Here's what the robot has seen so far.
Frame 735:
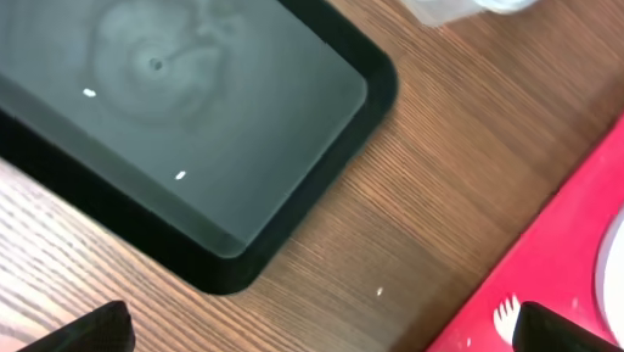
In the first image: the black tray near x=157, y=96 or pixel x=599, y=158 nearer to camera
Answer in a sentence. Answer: Pretty sure it's the black tray near x=157, y=96.
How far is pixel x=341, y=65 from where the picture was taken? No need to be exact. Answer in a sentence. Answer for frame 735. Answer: I'd say 27cm.
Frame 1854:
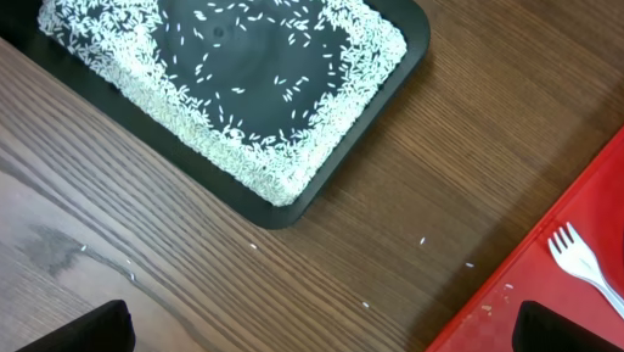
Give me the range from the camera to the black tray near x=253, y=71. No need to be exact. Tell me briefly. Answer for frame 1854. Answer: Somewhere near 31cm.
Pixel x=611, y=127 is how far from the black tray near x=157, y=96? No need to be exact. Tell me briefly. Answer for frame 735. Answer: Somewhere around 35cm.
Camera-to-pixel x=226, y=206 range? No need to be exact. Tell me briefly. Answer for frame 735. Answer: Depth: 28cm.
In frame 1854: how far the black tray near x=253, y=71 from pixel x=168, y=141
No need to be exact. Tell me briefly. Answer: About 9cm.
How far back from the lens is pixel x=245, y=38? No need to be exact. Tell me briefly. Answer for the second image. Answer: Roughly 30cm from the viewpoint.
